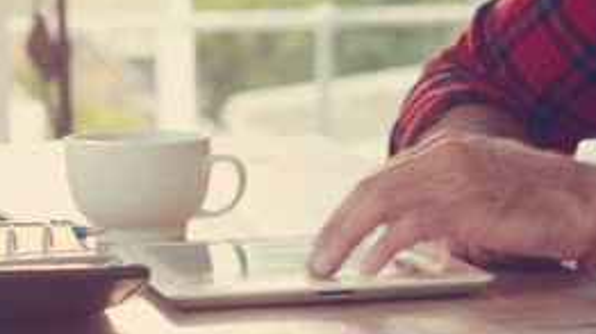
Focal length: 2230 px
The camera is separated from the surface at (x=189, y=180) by 1.38 m.
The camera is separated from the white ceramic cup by 1.36 m.
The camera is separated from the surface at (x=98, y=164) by 1.36 m.
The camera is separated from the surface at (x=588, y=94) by 1.74 m.
